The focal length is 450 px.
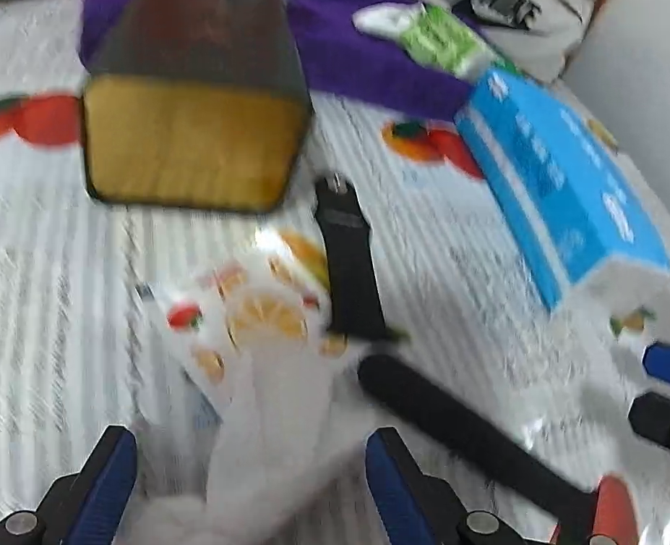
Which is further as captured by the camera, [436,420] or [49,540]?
[436,420]

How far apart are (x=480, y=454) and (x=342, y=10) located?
0.40m

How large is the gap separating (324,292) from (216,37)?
0.11 m

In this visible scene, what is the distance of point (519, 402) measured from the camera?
0.18 meters

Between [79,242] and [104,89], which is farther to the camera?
[79,242]

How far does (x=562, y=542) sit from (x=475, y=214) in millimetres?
177

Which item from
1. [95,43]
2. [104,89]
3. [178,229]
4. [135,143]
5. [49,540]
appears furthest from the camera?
[95,43]

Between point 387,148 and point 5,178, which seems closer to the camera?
point 5,178

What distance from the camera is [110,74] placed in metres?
0.12

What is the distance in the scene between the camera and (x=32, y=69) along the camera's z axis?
20.1cm

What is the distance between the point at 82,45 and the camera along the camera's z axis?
19.5 centimetres

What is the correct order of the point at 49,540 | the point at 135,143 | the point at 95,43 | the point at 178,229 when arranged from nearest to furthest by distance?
1. the point at 49,540
2. the point at 135,143
3. the point at 178,229
4. the point at 95,43

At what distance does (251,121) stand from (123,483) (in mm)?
120

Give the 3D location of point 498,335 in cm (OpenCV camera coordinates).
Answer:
(7.7, 2.7, 19.5)

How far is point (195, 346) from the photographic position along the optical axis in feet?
0.46

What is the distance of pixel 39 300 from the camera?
12.8 centimetres

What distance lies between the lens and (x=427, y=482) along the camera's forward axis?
0.289ft

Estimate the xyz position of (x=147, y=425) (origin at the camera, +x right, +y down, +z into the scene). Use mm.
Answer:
(-55, 46, 118)

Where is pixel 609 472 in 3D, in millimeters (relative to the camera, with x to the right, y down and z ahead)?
(144, 92, 176)

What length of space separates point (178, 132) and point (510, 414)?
17.0cm

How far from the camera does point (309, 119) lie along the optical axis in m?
0.15

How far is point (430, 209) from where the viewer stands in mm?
234

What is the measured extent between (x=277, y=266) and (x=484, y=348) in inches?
3.81
